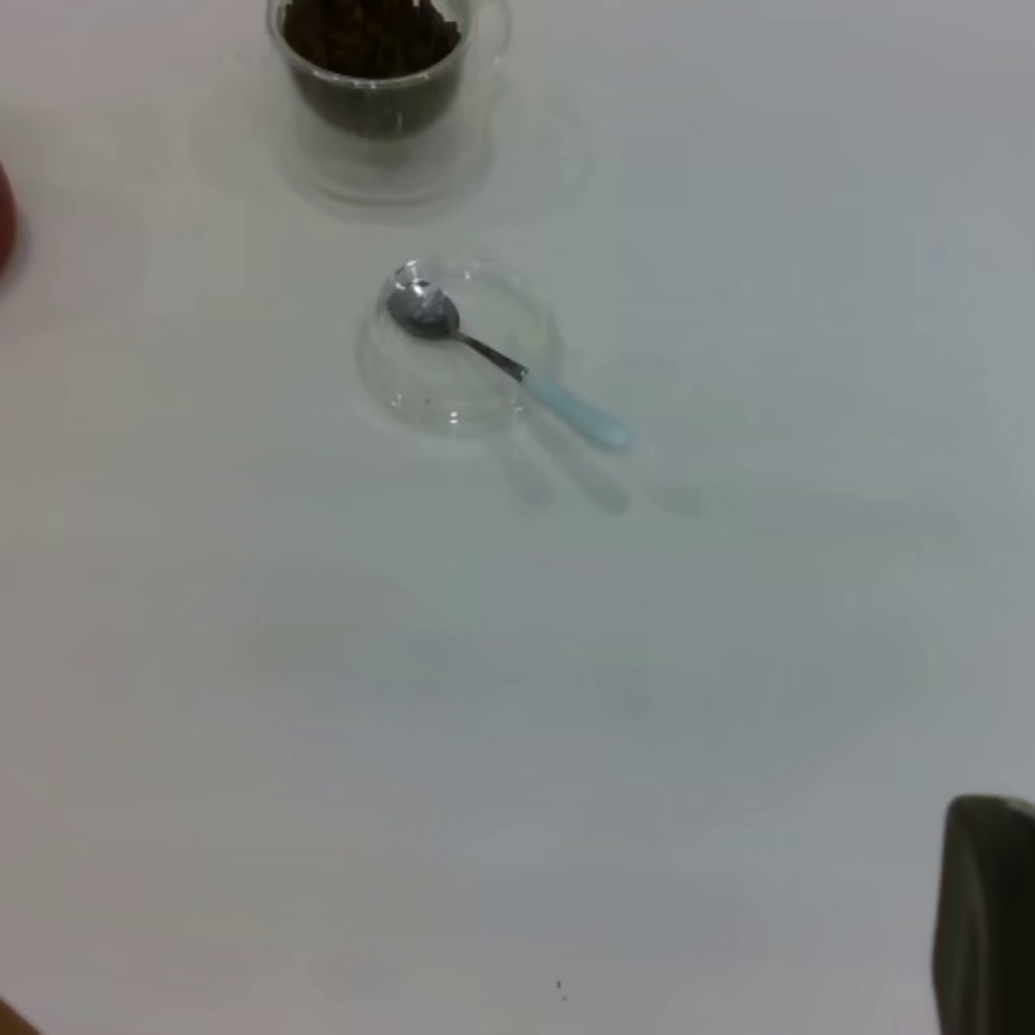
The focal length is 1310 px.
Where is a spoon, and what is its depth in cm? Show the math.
Position in the image: (425, 311)
Opposite edges: (395, 291), (627, 445)
Size in pixels = sqrt((627 - 395)**2 + (445 - 291)**2) = 278 px
Physical size ~ 12.7 cm
Depth = focal length * physical size / size in pixels = 1310 * 12.7 / 278 = 59.8 cm
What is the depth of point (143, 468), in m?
0.531
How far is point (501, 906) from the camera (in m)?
0.453
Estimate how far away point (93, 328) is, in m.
0.565
